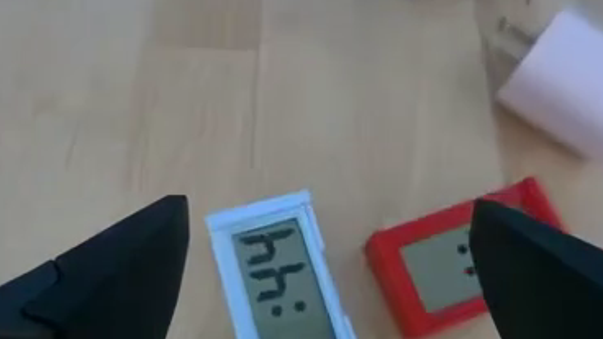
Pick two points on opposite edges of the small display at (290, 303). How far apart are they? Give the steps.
Actual size ≈ 3.5 cm
Edge pixels: (233, 319), (334, 291)
Size in pixels = √((334 - 233)² + (319 - 291)²) = 105 px
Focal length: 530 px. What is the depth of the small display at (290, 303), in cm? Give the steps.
Distance from the camera = focal length × actual size / size in pixels = 530 × 3.5 / 105 = 17.7 cm
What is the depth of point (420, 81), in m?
0.222
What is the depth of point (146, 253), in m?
0.082
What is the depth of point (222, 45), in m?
0.226
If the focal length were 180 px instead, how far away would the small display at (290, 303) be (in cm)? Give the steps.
Distance from the camera = focal length × actual size / size in pixels = 180 × 3.5 / 105 = 6.0 cm
